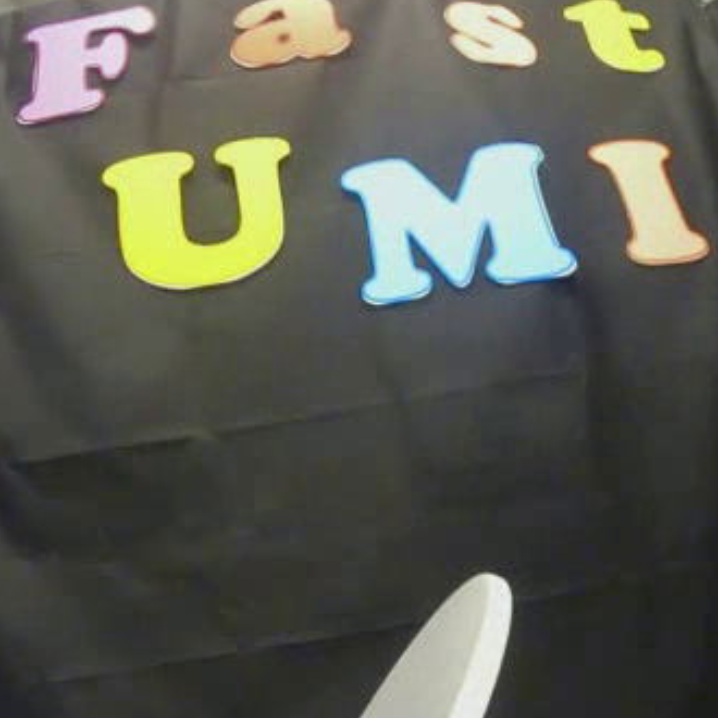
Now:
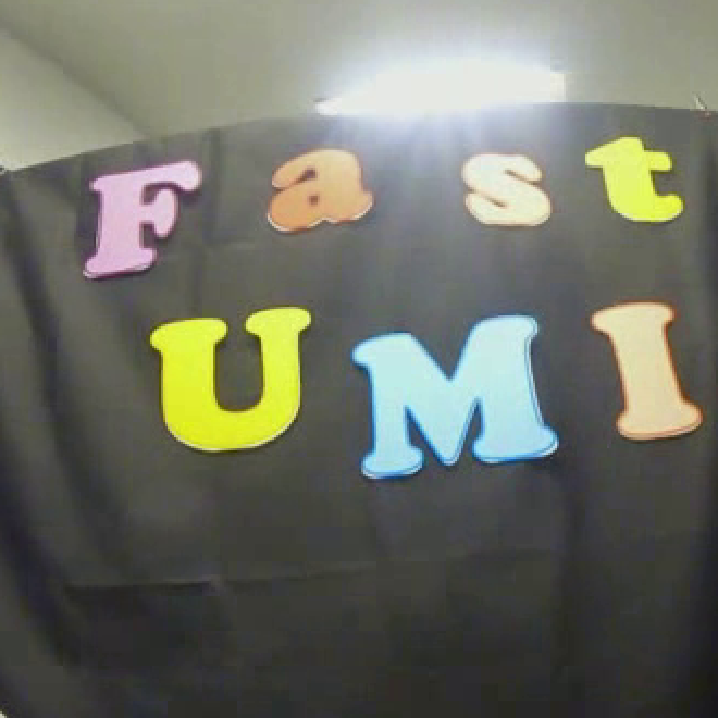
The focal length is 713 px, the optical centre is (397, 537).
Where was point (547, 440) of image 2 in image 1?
[564, 260]
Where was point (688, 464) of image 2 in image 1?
[701, 290]
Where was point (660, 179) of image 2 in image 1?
[639, 36]
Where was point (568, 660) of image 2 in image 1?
[602, 495]
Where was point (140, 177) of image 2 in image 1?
[82, 25]
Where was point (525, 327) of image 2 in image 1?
[528, 153]
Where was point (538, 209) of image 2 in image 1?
[524, 52]
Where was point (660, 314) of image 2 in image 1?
[656, 151]
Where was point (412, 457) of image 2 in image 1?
[419, 281]
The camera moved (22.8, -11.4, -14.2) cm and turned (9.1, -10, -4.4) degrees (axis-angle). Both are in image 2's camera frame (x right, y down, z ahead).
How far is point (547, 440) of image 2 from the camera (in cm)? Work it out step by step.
Same point in image 1: (564, 260)
Lens distortion: too large to triangulate
Estimated depth ≈ 124.0 cm
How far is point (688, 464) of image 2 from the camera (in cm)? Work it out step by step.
Same point in image 1: (701, 290)
Lens distortion: too large to triangulate
Estimated depth ≈ 119.6 cm
